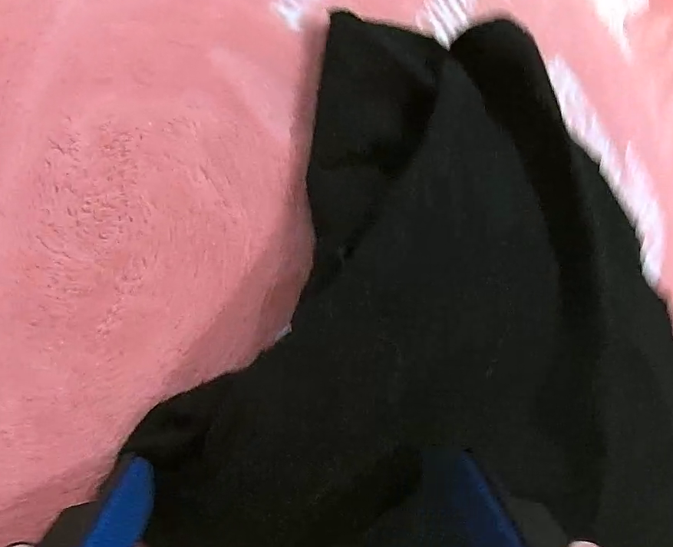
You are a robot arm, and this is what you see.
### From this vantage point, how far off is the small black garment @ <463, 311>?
14.8 centimetres

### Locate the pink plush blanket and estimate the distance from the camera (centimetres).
<11, 188>, 10.4 centimetres

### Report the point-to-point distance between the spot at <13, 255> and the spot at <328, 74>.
11.9 centimetres

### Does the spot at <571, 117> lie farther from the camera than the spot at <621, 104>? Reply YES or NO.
NO

